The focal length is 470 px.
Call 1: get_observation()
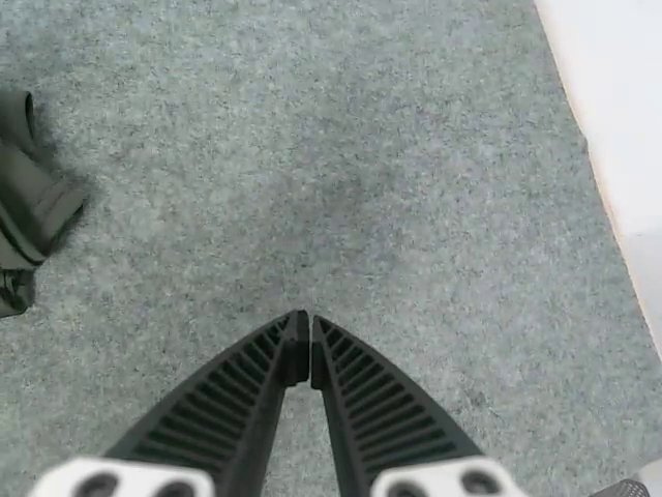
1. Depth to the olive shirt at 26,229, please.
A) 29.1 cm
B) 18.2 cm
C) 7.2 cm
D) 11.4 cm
A)
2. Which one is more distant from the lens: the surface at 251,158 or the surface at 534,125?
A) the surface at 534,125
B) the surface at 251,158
A)
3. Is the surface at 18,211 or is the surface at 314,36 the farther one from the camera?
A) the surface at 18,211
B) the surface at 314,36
B)
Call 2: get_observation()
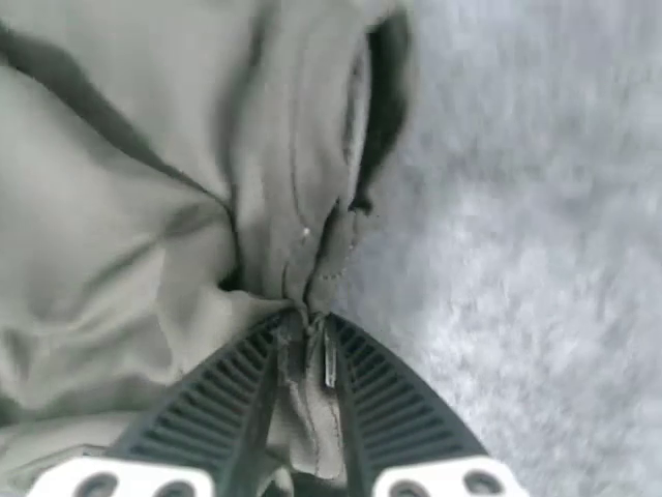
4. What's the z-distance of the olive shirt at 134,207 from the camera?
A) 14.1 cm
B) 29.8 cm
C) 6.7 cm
A)
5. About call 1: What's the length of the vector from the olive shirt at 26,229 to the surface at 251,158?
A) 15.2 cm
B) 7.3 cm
A)
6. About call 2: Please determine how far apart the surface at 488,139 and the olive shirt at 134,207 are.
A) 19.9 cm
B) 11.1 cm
B)
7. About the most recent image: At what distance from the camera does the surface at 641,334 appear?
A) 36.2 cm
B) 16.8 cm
B)
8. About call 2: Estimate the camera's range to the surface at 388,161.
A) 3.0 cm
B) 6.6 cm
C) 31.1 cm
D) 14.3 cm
D)
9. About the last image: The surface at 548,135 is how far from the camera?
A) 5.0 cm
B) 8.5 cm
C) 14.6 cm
C)
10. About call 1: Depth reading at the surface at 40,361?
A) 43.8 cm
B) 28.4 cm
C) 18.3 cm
B)
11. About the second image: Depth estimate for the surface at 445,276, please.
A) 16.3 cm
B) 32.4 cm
A)
